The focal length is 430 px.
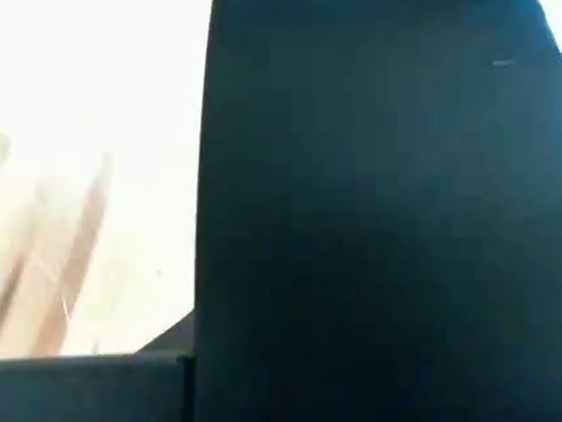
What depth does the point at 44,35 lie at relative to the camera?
189 millimetres

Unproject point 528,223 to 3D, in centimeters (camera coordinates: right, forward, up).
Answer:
(3.5, 5.8, -0.2)

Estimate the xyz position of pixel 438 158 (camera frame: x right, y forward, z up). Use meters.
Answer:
(0.023, 0.061, 0.008)

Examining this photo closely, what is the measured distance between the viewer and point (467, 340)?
0.178ft

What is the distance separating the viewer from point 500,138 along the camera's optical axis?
2.40 inches

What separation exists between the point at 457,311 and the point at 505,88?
0.113 ft

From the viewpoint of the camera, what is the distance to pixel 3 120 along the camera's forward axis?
6.57 inches

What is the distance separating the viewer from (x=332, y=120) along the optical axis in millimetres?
65

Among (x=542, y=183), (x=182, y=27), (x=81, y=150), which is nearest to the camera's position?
(x=542, y=183)

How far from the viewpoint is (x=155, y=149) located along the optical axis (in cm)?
23.4

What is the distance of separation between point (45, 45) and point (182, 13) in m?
0.114

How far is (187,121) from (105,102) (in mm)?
59

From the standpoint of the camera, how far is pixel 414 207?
0.198ft

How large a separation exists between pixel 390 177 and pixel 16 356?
15.0 cm

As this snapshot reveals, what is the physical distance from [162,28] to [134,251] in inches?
5.42

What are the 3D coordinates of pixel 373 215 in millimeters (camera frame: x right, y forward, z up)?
(13, 61, -1)

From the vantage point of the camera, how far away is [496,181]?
0.196 ft

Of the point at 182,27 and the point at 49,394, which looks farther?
the point at 182,27

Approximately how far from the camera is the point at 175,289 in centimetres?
22.5

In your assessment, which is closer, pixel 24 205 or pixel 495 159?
pixel 495 159

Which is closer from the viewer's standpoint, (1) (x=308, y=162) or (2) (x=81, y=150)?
(1) (x=308, y=162)

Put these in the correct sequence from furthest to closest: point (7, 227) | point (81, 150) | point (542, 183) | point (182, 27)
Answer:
point (182, 27)
point (81, 150)
point (7, 227)
point (542, 183)

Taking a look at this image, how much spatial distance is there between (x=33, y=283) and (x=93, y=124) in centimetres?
7.7
